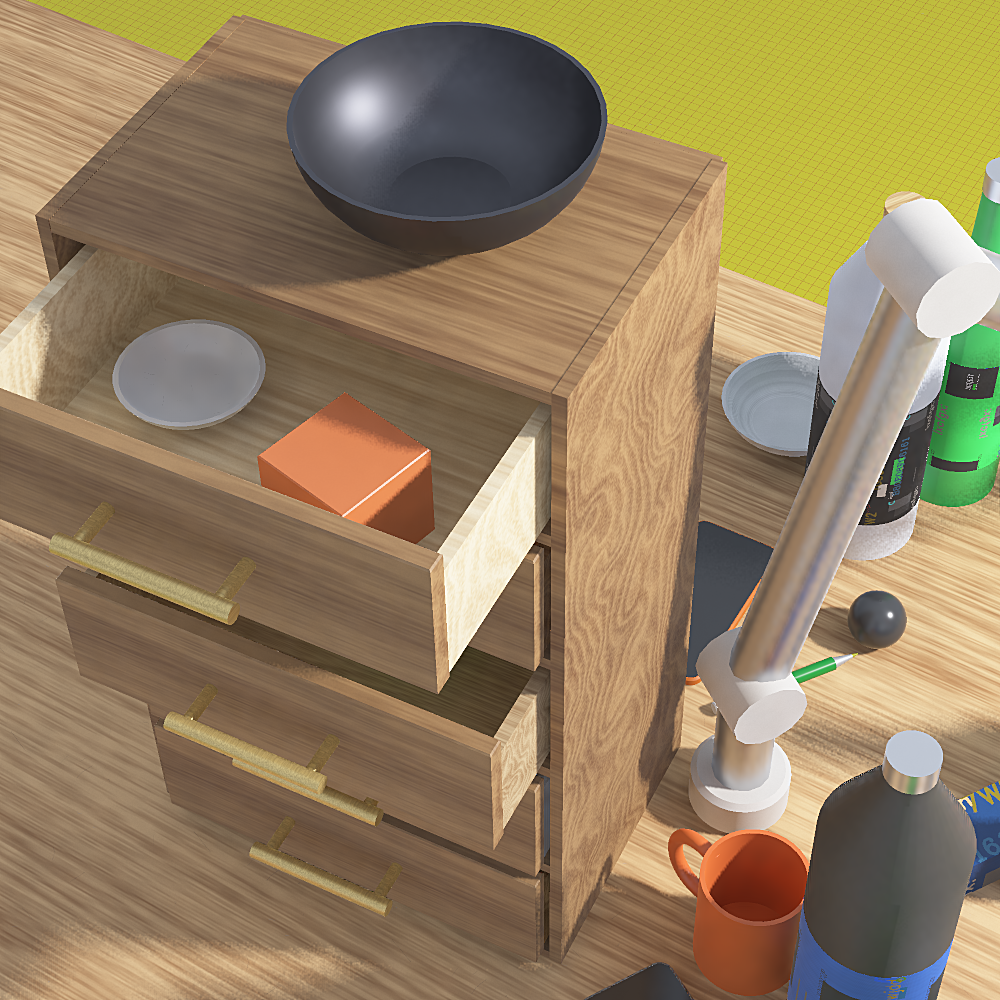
- depth reading for the bowl at (447,135) (metres): 1.13
- depth to the ball at (877,619) (metres): 1.53
- distance camera to the spot at pixel (230,791) (metres): 1.42
- distance from camera to the bottle at (884,881) (metres): 1.15
- which nearer the spot at pixel (943,376) or the spot at pixel (535,471): spot at pixel (535,471)
- the spot at pixel (811,505) range from camera (metres): 1.26
- distance between the bottle at (884,881) and the bowl at (447,135) (metres): 0.46
